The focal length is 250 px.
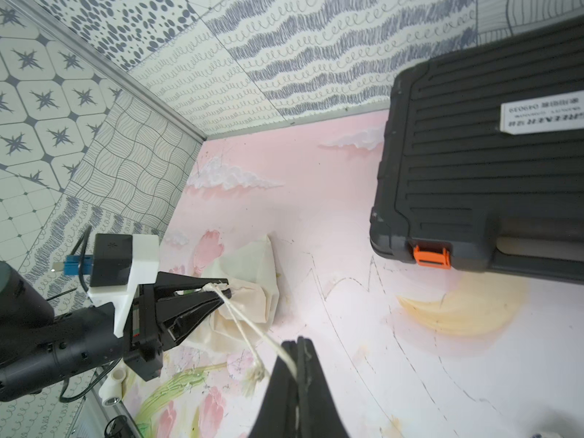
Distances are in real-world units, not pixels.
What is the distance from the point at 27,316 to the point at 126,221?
0.620 metres

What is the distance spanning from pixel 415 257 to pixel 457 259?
43 mm

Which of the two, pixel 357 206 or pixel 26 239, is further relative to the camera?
pixel 26 239

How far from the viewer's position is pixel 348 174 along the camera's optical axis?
1.507 feet

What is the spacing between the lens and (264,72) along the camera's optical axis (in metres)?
0.520

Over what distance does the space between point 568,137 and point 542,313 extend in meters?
0.168

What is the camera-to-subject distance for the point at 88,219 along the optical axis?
673 mm

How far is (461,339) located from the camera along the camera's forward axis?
11.32 inches

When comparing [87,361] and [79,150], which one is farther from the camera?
[79,150]

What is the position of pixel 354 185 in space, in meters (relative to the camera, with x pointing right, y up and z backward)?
(0.115, 0.057, -0.443)

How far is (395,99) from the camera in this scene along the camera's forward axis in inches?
14.23

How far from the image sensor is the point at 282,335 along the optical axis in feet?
1.386

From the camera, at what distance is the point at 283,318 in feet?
1.419

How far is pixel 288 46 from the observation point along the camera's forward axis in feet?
1.458

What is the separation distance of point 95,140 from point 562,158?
3.024 feet

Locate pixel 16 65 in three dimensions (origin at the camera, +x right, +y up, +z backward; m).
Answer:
(-0.620, 0.321, -0.547)

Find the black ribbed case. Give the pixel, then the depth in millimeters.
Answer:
(515, 171), 247 millimeters

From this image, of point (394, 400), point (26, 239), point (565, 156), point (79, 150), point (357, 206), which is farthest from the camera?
point (79, 150)
